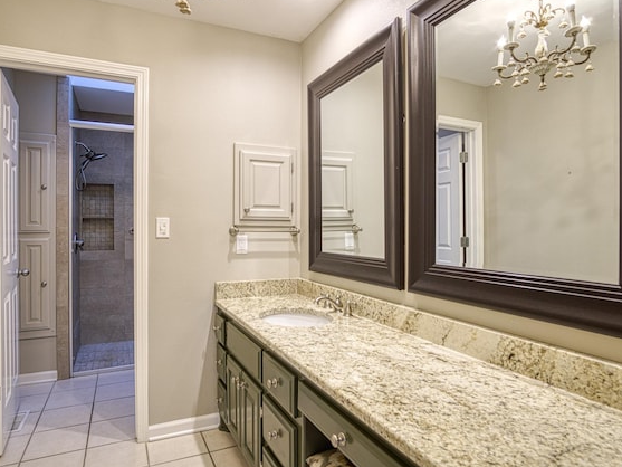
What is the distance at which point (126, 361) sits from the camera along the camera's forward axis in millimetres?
3393

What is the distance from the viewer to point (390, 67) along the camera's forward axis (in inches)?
64.8

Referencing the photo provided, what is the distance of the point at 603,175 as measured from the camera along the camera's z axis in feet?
3.18

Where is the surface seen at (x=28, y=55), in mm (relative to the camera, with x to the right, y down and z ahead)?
(-1420, -895, 1850)

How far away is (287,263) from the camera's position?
249cm

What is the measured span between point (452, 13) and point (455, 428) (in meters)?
1.33

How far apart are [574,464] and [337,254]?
1.44 metres

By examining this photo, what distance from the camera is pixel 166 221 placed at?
2162mm

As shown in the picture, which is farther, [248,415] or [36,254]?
[36,254]

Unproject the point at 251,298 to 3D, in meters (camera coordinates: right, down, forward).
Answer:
(-0.36, 0.40, 2.29)

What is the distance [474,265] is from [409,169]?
0.48 m

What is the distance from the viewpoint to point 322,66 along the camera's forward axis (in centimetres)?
226

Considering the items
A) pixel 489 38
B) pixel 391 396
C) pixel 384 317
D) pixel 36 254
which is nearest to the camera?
pixel 391 396

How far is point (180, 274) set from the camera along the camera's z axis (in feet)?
7.25

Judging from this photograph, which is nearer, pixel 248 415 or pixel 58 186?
pixel 248 415

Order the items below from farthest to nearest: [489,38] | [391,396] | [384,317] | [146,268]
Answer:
[146,268]
[384,317]
[489,38]
[391,396]

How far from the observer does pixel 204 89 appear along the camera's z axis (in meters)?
2.26

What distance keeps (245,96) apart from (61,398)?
246 cm

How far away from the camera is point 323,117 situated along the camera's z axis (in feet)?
7.31

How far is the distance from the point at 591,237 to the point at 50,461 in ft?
8.33

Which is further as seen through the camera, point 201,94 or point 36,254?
point 36,254

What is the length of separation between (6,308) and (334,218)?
74.7 inches

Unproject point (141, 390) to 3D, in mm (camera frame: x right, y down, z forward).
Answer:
(-965, 891, 2116)
